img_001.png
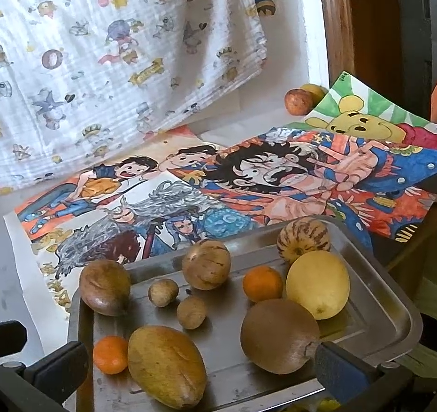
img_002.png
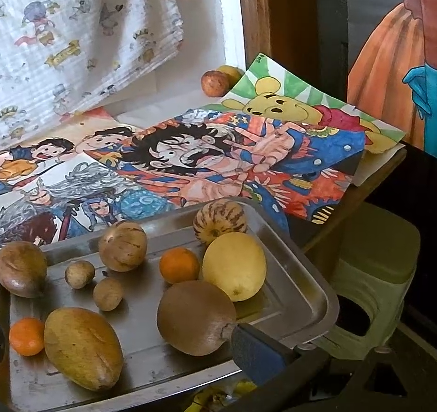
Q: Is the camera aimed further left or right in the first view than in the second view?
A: Left.
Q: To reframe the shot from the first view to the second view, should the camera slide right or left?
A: Right.
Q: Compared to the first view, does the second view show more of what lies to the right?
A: Yes.
